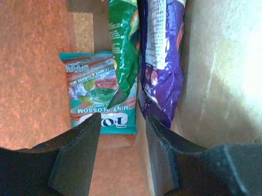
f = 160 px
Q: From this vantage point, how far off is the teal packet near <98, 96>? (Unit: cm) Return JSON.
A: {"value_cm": 29.4}
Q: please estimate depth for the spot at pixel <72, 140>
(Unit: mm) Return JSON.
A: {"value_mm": 83}
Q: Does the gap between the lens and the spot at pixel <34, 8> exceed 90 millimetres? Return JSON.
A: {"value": true}
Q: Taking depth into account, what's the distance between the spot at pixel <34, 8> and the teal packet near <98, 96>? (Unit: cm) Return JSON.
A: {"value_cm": 16.0}
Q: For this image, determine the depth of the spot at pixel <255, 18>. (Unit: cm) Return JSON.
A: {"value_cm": 6.6}
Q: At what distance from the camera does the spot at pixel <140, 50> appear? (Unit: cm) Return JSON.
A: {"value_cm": 18.0}
